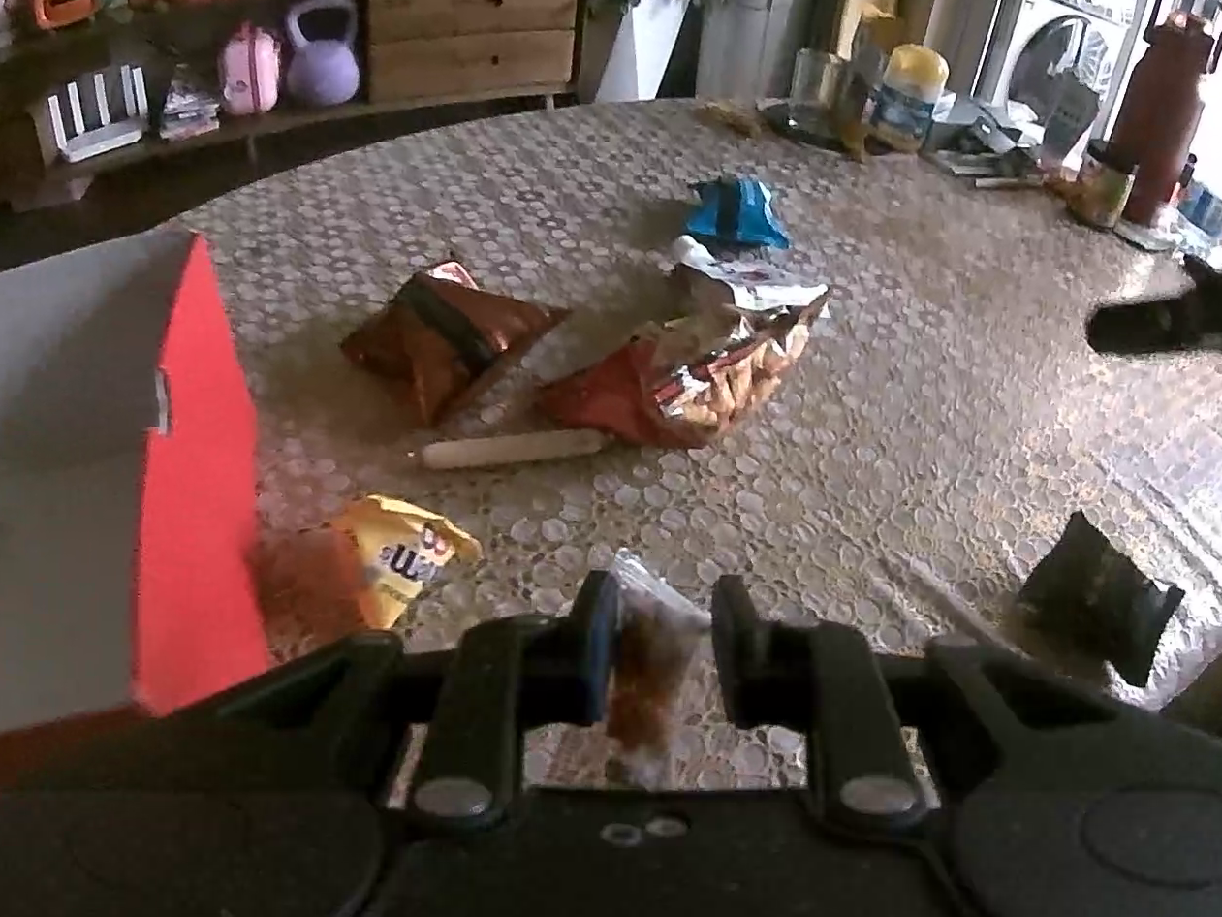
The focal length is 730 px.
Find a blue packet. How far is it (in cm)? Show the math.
Pixel: (733, 212)
Edges: (689, 213), (773, 212)
Apparent size = √((773 − 689)² + (213 − 212)²) = 84 px
Real size ≈ 5.8 cm
Depth = focal length × real size / apparent size = 730 × 5.8 / 84 = 50.4 cm
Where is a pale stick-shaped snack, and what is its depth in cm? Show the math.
Pixel: (510, 452)
Edges: (421, 458), (611, 439)
Apparent size = √((611 − 421)² + (458 − 439)²) = 191 px
Real size ≈ 8.6 cm
Depth = focal length × real size / apparent size = 730 × 8.6 / 191 = 32.9 cm
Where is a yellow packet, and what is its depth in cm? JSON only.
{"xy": [403, 556], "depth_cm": 24.6}
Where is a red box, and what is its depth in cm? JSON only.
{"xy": [200, 459], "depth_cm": 20.8}
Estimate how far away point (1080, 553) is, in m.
0.281
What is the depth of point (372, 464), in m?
0.309
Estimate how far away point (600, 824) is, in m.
0.061
